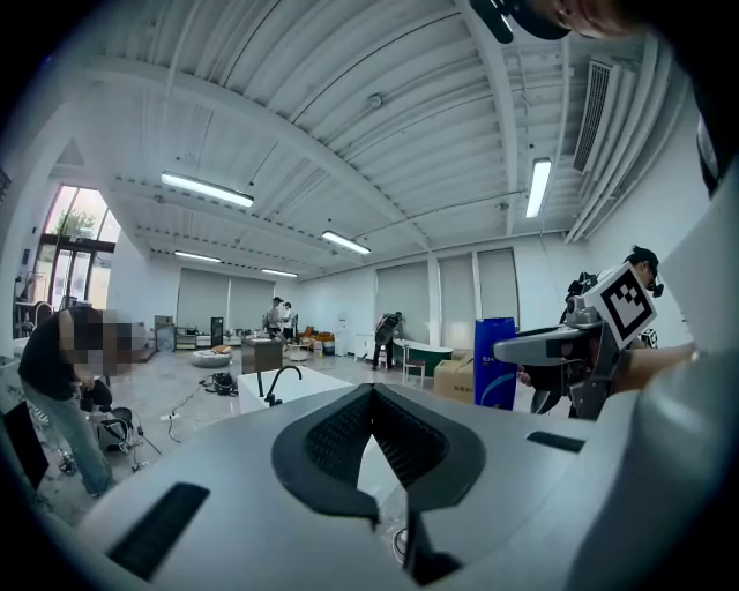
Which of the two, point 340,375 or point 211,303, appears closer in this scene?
point 340,375

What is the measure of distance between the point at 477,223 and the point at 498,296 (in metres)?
1.566

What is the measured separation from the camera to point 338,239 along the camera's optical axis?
10.188ft

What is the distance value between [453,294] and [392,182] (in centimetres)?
276.1

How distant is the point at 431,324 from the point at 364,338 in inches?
67.62

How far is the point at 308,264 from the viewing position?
5.723 metres

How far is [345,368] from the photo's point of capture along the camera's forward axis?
393.6 cm

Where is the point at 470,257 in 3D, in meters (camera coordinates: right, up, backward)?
(2.321, 0.887, -3.599)

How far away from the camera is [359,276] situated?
5303 millimetres

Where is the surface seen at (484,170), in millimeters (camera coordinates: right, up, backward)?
(1472, 1616, -1686)

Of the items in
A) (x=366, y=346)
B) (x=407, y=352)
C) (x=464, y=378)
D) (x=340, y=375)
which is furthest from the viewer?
(x=366, y=346)

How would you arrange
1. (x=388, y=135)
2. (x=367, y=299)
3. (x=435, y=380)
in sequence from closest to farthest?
(x=388, y=135) → (x=435, y=380) → (x=367, y=299)

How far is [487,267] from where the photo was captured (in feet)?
11.000

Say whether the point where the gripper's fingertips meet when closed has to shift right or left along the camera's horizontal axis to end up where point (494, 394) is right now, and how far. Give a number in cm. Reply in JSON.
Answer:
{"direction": "right", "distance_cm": 14.9}

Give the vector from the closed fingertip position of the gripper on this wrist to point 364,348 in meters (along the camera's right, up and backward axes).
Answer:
(-0.126, -1.283, -4.299)

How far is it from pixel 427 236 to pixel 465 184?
67.03 inches

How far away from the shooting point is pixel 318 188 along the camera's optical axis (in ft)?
7.234

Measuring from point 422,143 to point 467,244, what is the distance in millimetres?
2732

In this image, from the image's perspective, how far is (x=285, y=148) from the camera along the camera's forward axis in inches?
57.39

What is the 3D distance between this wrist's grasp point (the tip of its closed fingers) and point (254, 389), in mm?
1619

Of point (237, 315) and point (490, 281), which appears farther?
point (237, 315)

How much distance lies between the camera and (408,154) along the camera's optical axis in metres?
1.624

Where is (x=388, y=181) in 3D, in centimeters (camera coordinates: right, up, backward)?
(26.7, 156.1, -210.0)

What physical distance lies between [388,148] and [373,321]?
402.8 centimetres

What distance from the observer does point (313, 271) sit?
5854 millimetres

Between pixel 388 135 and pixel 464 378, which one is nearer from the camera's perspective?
pixel 388 135

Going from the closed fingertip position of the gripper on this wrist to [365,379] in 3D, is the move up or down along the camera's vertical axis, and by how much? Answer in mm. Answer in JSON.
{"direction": "down", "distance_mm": 1604}
